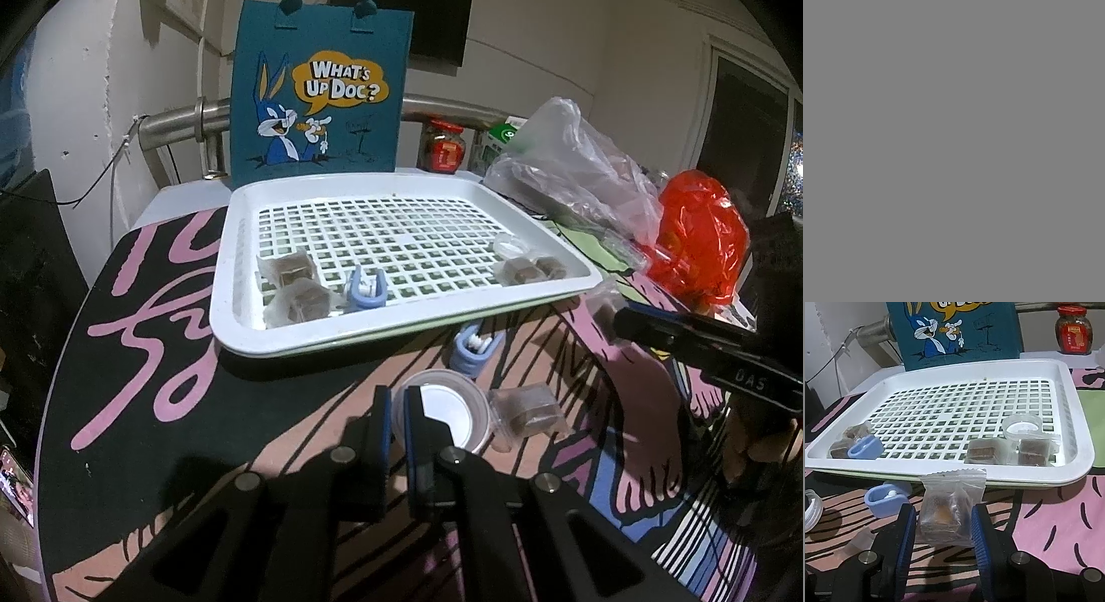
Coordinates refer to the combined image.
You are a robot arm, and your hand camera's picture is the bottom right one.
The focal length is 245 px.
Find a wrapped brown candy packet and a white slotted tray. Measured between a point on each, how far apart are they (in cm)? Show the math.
Wrapped brown candy packet: pixel (945, 513), depth ≈ 11.7 cm
White slotted tray: pixel (1079, 424), depth ≈ 18.9 cm
Gap across the image ≈ 13.0 cm
Depth gap = 18.9 - 11.7 = 7.2 cm
Distance = √(gap across the image² + depth gap²) = √(13.0² + 7.2²) = 14.9 cm
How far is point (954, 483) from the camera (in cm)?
13.0
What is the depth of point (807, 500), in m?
0.196
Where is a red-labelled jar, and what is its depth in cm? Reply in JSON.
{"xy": [1074, 331], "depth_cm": 40.0}
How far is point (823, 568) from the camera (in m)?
0.174
